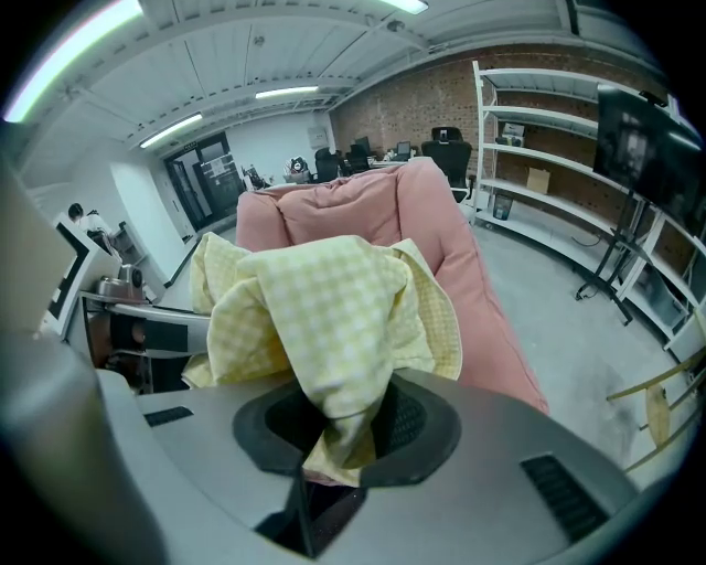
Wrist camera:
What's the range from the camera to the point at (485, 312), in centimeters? Somewhere near 28.8 centimeters.
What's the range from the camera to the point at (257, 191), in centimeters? Somewhere near 46.8 centimeters.
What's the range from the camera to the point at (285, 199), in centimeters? Somewhere near 47.0 centimeters.
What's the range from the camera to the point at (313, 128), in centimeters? Somewhere near 369.8 centimeters.
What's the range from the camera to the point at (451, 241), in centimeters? Somewhere near 37.4 centimeters.
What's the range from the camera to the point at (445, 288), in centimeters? Somewhere near 36.9 centimeters.
